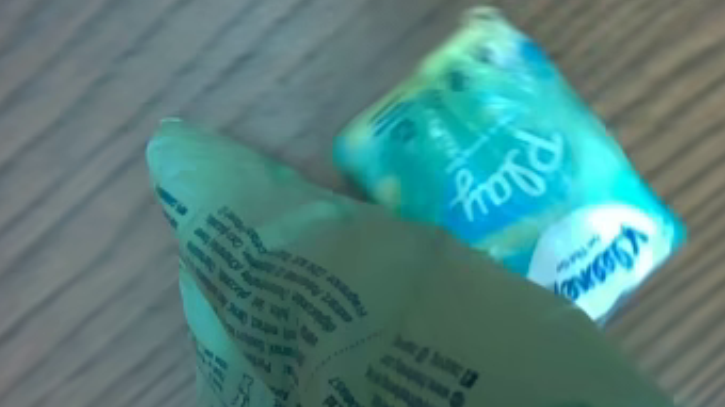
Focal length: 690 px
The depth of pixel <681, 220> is nineteen centimetres.
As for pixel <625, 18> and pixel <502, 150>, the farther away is pixel <625, 18>.
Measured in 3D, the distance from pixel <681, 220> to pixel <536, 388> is fourteen centimetres.
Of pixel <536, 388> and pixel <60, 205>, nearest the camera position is pixel <536, 388>.
